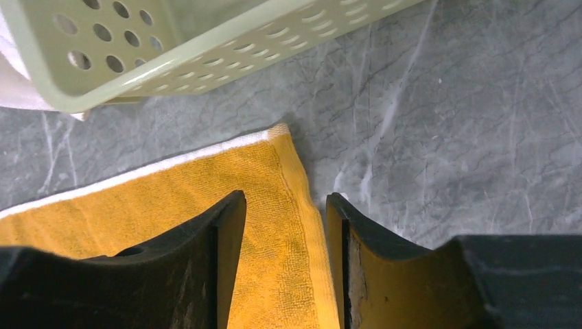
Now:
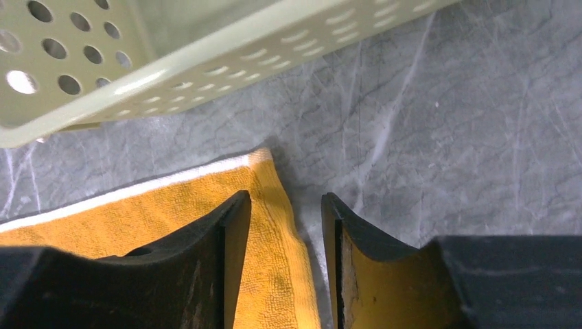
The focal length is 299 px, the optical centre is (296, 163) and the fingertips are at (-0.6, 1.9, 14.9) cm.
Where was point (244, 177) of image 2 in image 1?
[263, 150]
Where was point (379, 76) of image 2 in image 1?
[387, 56]
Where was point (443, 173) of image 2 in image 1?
[446, 144]
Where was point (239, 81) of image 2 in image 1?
[260, 61]
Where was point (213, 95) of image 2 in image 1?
[236, 75]
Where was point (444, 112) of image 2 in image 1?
[446, 88]
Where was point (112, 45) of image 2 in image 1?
[146, 31]
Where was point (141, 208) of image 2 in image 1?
[169, 181]
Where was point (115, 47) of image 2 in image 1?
[149, 32]
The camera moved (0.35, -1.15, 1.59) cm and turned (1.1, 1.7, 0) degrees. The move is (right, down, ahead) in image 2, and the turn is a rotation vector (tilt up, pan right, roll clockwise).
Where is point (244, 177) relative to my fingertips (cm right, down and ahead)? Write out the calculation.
Match in image 1: (263, 150)
Lens distortion: small
Corrected for the turn = (263, 150) rotated by (-1.1, -1.7, 0) degrees = (254, 156)
Disparity in y = 156 - 177 = -21 px
Pixels from centre = 156 - 163 = -7 px
Depth = (focal length * move down - pixels from centre * move ahead) / disparity = (299 * (-1.15) - (-7) * 1.59) / (-21) = (-343.85 - (-11.13)) / (-21) = -332.72 / (-21) = 15.8 cm
Right of the camera = (x - centre x) * depth / focal length = (244 - 296) * 15.8 / 299 = -2.7 cm
Down from the camera = (y - centre y) * depth / focal length = (177 - 163) * 15.8 / 299 = 0.7 cm
From the fingertips = (right, down, depth) - fingertips = (-2.7, 0.7, 15.8) - (-0.6, 1.9, 14.9) = (-2.1, -1.2, 0.9) cm
Between the fingers? maybe
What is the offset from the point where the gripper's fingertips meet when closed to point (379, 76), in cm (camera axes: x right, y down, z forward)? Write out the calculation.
Match in image 1: (387, 56)
Lens distortion: small
Corrected for the turn = (387, 56) rotated by (-1.1, -1.7, 0) degrees = (377, 63)
Disparity in y = 63 - 76 = -13 px
Pixels from centre = 63 - 163 = -100 px
Depth = (focal length * move down - pixels from centre * move ahead) / disparity = (299 * (-1.15) - (-100) * 1.59) / (-13) = (-343.85 - (-159)) / (-13) = -184.85 / (-13) = 14.2 cm
Right of the camera = (x - centre x) * depth / focal length = (379 - 296) * 14.2 / 299 = 3.9 cm
Down from the camera = (y - centre y) * depth / focal length = (76 - 163) * 14.2 / 299 = -4.1 cm
From the fingertips = (right, down, depth) - fingertips = (3.9, -4.1, 14.2) - (-0.6, 1.9, 14.9) = (4.5, -6.0, -0.7) cm
Between the fingers? no
